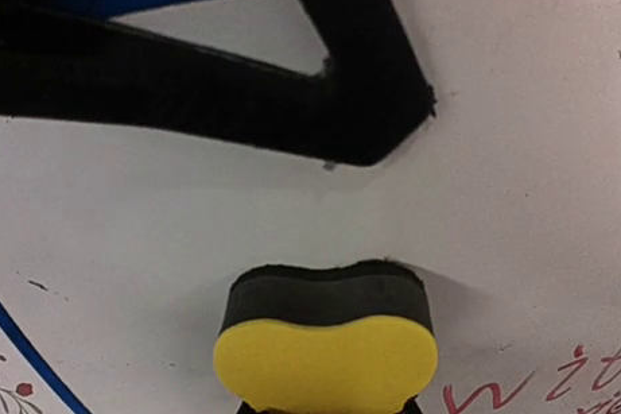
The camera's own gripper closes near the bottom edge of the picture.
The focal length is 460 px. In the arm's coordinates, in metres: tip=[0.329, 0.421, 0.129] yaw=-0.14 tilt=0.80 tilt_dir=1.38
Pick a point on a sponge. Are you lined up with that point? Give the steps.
Sponge: at (325, 348)
Spot straight below the gripper: (329, 399)
Offset right in the image ≈ -0.002 m
Offset up in the image ≈ 0.014 m
Image right, in the arm's axes = (cos(yaw), sin(yaw)) = (cos(-0.14), sin(-0.14)) = (0.990, -0.140)
Image up, in the arm's axes = (-sin(yaw), cos(yaw)) = (0.140, 0.990)
Move = offset right * image right + offset up * image up = -0.002 * (0.990, -0.140) + 0.014 * (0.140, 0.990) = (0.000, 0.014) m
Goal = tip + move = (0.329, 0.421) + (0.000, 0.014) = (0.329, 0.435) m
Length of the move = sqrt(0.000^2 + 0.014^2) = 0.014 m
Lined up (within 0.02 m)? 0.014 < 0.02, so yes
